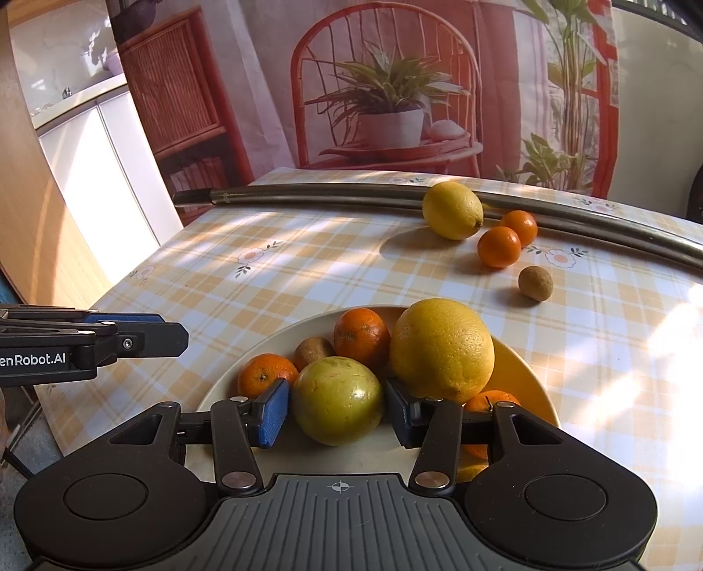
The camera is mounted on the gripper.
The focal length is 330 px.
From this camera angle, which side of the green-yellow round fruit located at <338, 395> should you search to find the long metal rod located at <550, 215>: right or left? right
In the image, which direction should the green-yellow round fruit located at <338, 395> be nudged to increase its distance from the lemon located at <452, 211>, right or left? left
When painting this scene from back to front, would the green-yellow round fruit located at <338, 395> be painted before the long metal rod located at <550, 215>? no
